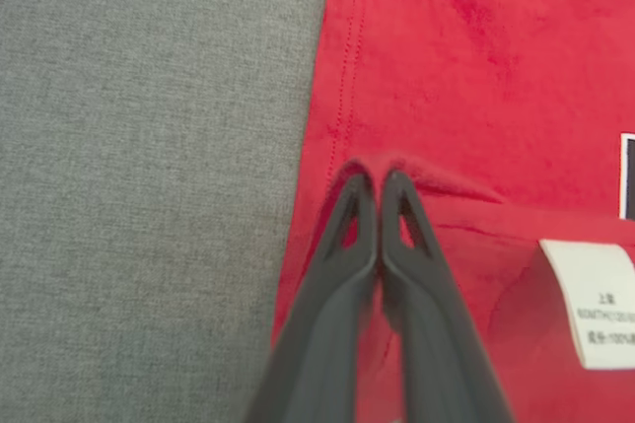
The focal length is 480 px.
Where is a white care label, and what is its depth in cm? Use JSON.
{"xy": [596, 273], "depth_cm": 12.1}
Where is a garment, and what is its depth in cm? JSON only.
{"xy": [596, 113], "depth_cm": 22.3}
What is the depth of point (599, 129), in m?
0.221
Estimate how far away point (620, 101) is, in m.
0.227
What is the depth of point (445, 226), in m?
0.131
